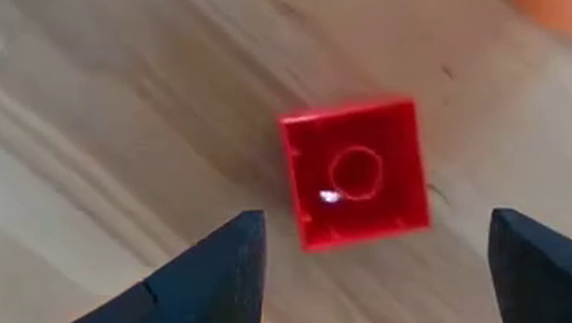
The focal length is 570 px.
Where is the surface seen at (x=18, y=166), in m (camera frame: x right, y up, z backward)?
(-0.068, -0.001, -0.150)

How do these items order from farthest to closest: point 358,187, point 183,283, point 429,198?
1. point 429,198
2. point 358,187
3. point 183,283

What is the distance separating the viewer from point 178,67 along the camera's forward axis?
0.485 ft

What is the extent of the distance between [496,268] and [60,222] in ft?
0.362

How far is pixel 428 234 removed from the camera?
0.161 m

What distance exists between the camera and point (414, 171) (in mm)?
135

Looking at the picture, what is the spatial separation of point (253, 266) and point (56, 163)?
0.079 meters

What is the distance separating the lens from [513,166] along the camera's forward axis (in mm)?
159

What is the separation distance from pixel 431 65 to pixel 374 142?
34mm

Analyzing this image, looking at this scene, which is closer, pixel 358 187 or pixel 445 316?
pixel 358 187

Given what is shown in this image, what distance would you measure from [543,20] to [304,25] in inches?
2.58

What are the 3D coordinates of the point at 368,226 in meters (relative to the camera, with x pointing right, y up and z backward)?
(0.021, -0.016, -0.139)

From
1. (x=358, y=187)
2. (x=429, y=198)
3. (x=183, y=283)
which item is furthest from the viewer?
(x=429, y=198)

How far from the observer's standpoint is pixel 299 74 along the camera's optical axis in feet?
0.493

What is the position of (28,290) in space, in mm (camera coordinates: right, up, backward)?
(-67, -34, -156)

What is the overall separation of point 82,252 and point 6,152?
32 millimetres

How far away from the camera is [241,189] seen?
15.5 cm

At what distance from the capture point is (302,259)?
6.28 inches

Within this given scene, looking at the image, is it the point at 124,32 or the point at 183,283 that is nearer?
the point at 183,283

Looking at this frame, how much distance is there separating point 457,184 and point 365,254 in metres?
0.033

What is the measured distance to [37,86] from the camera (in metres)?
0.147

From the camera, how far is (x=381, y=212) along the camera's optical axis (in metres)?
0.138
